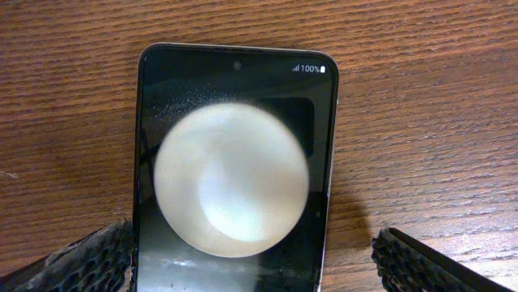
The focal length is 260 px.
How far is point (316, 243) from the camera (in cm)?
9.7
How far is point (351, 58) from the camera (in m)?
0.101
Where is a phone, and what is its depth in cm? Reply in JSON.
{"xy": [195, 76], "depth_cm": 9.4}
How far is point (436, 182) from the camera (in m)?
0.103
